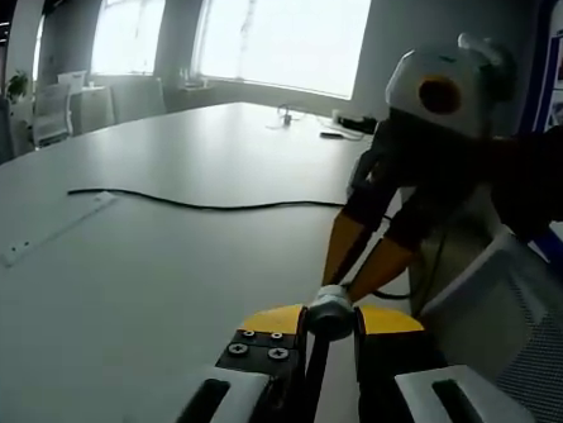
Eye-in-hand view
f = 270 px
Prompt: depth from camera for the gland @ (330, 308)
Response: 4.3 inches

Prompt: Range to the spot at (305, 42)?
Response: 80.6 inches

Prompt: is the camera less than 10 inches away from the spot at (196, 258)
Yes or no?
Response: no

